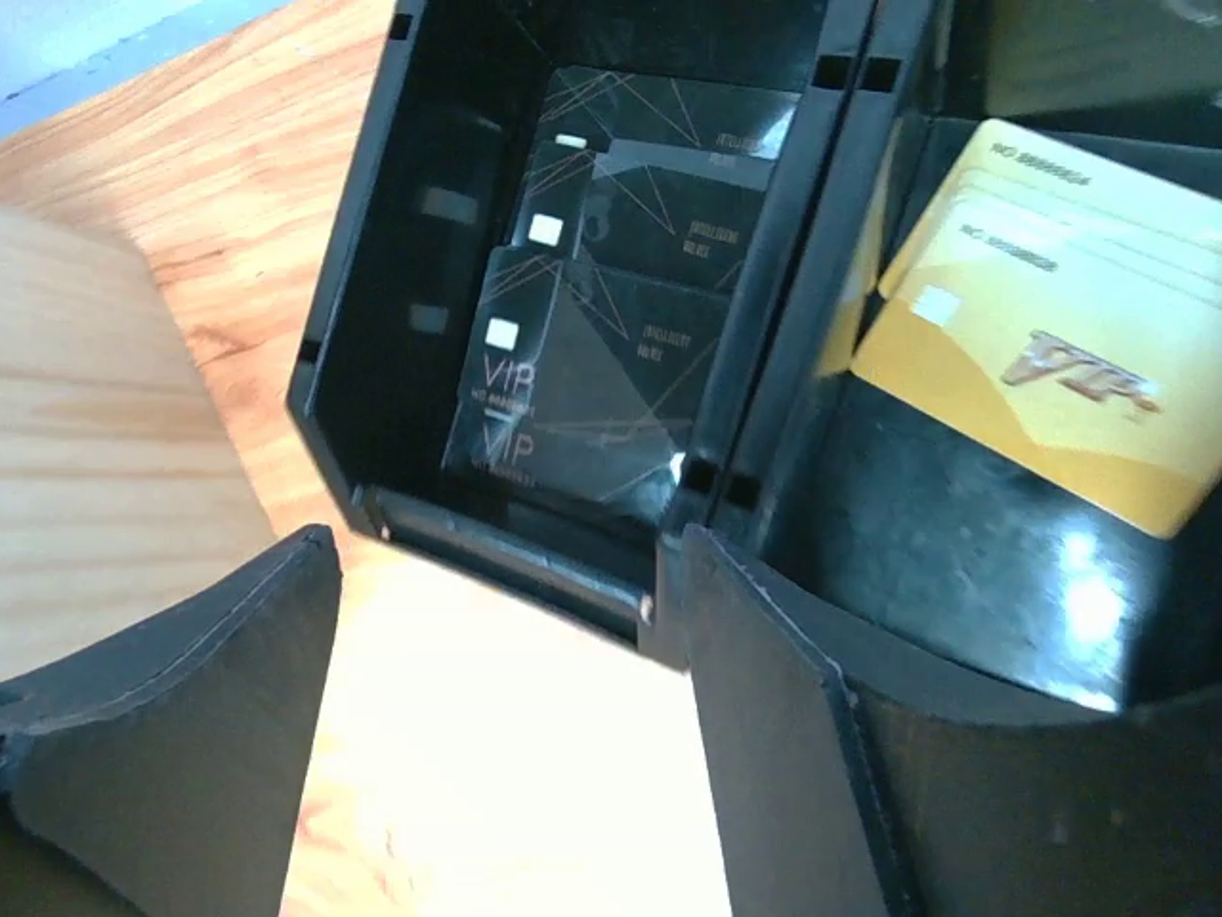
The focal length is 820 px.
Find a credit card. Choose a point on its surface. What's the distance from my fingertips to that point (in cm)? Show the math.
Where the fingertips would meet: at (474, 553), depth ≈ 14.9 cm
Credit card: at (1114, 383), depth ≈ 20.6 cm
Ahead = object depth - fingertip depth = 20.6 - 14.9 = 5.7 cm
Right of the fingertips ≈ 16.0 cm
Down from the fingertips ≈ -3.6 cm
Total distance = √(ahead² + right² + down²) = √(5.7² + 16.0² + (-3.6)²) = 17.4 cm
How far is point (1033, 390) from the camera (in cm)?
21.4
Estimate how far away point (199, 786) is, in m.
0.087
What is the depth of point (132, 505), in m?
0.274
